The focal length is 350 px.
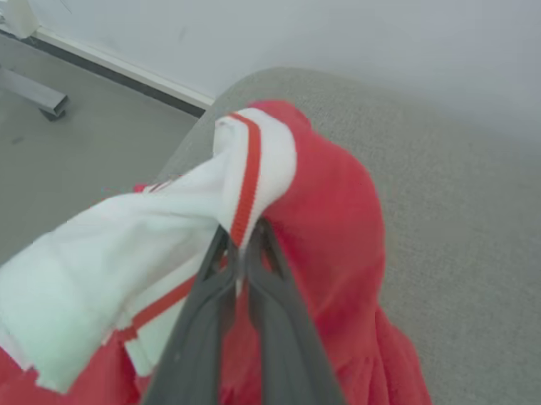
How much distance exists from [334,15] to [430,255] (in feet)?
0.957

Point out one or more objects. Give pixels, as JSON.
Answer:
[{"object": "garment", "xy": [338, 225]}]

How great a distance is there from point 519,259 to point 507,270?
1.6 cm

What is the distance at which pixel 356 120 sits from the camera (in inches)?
13.28

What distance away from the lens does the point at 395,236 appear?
0.271 m

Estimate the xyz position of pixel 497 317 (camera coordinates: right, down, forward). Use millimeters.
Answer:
(156, 80, 245)

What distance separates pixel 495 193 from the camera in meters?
0.308

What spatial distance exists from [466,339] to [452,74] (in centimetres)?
31.1

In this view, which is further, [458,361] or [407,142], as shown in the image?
[407,142]

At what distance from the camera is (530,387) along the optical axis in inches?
8.73

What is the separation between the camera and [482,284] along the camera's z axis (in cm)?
25.7

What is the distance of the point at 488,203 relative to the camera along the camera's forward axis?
0.301 m

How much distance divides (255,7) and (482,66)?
266 millimetres

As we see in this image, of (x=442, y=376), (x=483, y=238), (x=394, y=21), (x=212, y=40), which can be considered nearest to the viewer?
(x=442, y=376)

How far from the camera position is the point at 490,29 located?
1.212 ft

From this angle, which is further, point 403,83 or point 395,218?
point 403,83

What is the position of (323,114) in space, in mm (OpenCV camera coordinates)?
(50, -82, 334)

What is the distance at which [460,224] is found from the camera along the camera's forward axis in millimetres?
284
